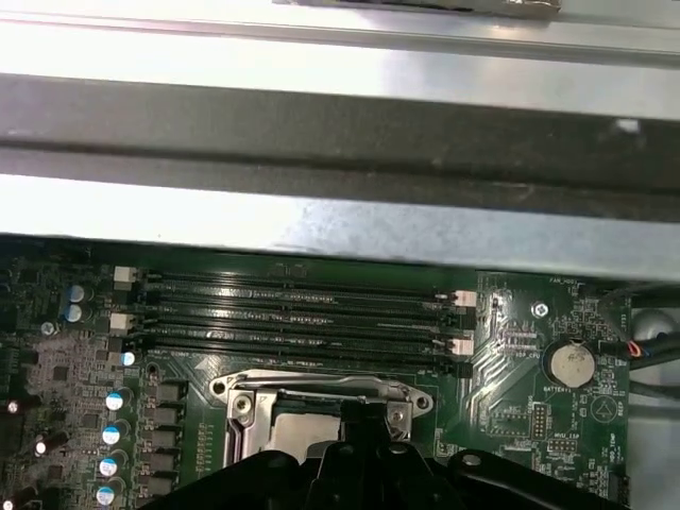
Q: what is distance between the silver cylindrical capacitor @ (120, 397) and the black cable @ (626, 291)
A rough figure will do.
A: 9 inches
